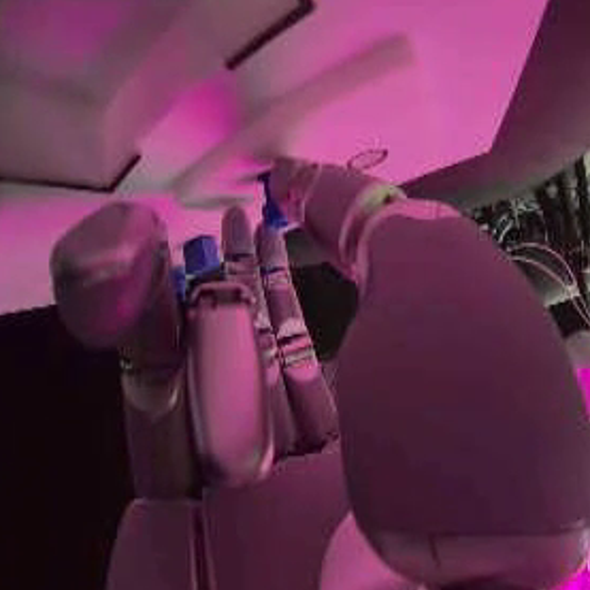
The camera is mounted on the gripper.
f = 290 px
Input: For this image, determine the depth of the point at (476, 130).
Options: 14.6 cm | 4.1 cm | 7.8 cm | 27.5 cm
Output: 14.6 cm
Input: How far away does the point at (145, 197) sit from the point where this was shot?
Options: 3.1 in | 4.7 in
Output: 4.7 in
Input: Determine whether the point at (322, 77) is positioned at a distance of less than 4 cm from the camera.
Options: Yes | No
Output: No
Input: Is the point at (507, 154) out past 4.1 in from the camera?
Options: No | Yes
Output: Yes
